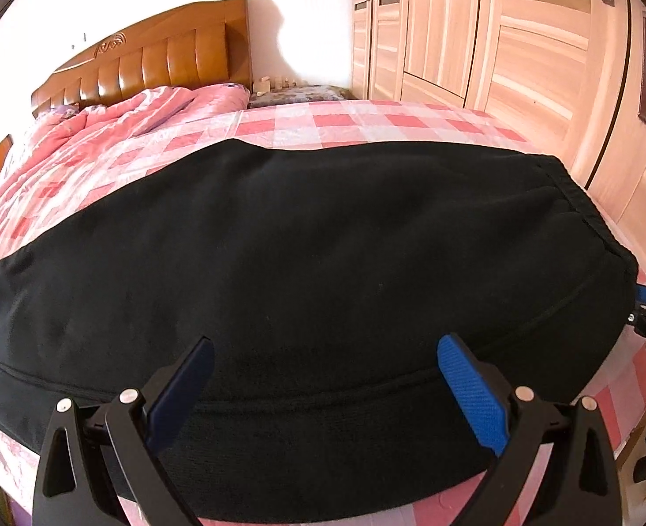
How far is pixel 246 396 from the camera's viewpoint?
110 mm

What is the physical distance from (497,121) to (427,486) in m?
0.61

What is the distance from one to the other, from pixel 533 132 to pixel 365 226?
1.562ft

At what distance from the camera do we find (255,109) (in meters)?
0.41

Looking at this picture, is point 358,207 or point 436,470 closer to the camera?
point 436,470

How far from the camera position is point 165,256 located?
0.16 meters

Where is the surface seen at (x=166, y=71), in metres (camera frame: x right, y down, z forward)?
(-0.887, -1.075, 1.065)

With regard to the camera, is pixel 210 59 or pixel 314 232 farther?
pixel 210 59

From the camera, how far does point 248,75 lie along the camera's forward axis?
1280mm

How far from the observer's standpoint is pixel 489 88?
17.44 inches

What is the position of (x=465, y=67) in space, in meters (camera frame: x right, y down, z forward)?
(0.362, -0.498, 0.492)

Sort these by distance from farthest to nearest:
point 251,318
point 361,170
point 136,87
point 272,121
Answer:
point 136,87
point 272,121
point 361,170
point 251,318

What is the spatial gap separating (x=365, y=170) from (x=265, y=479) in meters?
0.22

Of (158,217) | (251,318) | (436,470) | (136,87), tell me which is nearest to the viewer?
(436,470)

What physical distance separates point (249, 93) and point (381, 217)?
1453mm

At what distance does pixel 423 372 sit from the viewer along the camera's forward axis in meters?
0.11

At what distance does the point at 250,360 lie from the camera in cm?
12.1

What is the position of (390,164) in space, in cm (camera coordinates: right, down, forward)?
(5.9, -8.6, 22.4)

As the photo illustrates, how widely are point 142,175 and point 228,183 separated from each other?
0.546 ft

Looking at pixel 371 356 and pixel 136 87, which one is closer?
pixel 371 356

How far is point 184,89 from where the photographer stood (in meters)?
0.98

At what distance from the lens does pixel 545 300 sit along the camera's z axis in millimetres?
133

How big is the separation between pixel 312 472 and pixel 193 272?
0.13m
